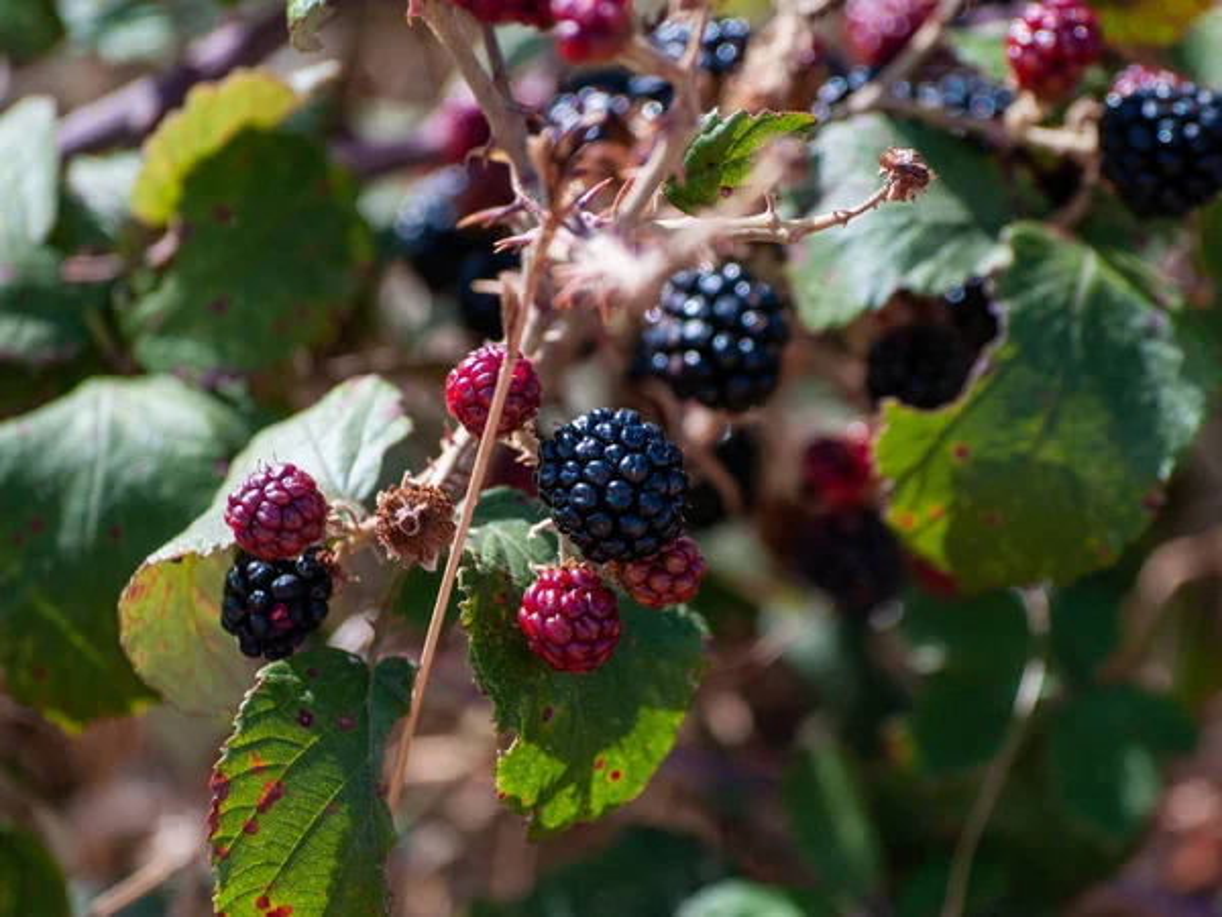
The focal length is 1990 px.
Judging by the image, how wide do you think the dark purple blackberry at (717, 337) is?
1.8 cm
How far would I have to move to get from the ripe black blackberry at (614, 486) to the dark purple blackberry at (717, 337) in a straight line?
5.2 cm
Measure the width of the ripe black blackberry at (614, 486) from the image.
1.7 cm
